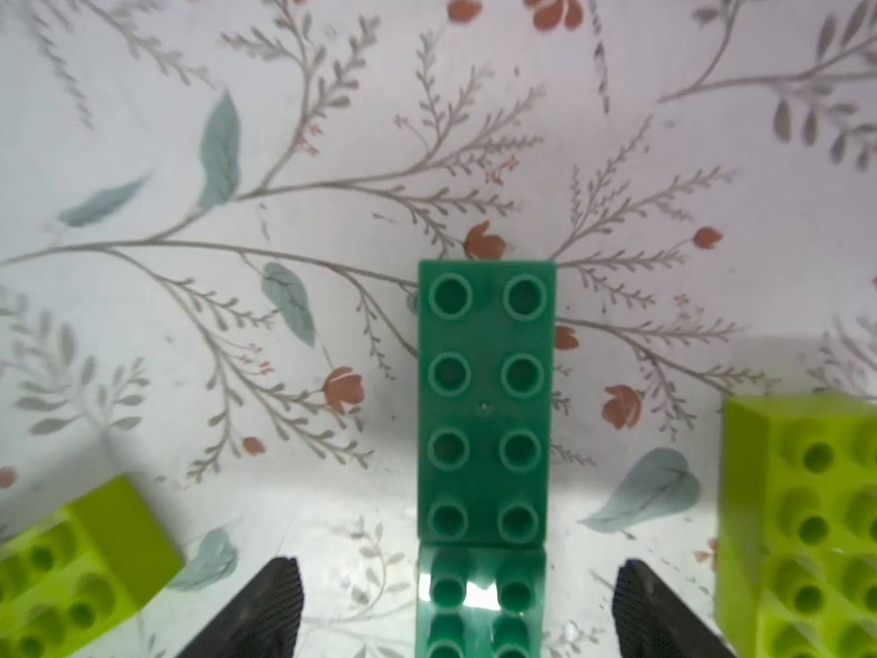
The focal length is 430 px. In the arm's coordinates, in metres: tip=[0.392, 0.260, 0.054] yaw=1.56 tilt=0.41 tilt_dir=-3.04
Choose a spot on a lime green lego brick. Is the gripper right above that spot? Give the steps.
Lime green lego brick: pixel (815, 454)
Going straight down, the gripper lands at: (462, 565)
Offset right in the picture ~ 0.082 m
Offset up in the picture ~ 0.028 m
Picture right, in the arm's axes = (cos(yaw), sin(yaw)) = (cos(1.56), sin(1.56)) = (0.011, 1.000)
Picture up, in the arm's axes = (-sin(yaw), cos(yaw)) = (-1.000, 0.011)
Move = offset right * picture right + offset up * picture up = 0.082 * (0.011, 1.000) + 0.028 * (-1.000, 0.011) = (-0.027, 0.082) m
Goal = tip + move = (0.392, 0.260) + (-0.027, 0.082) = (0.365, 0.342) m
Length of the move = sqrt((-0.027)**2 + 0.082**2) = 0.086 m
Lined up (within 0.02 m)? 0.086 >= 0.02, so no
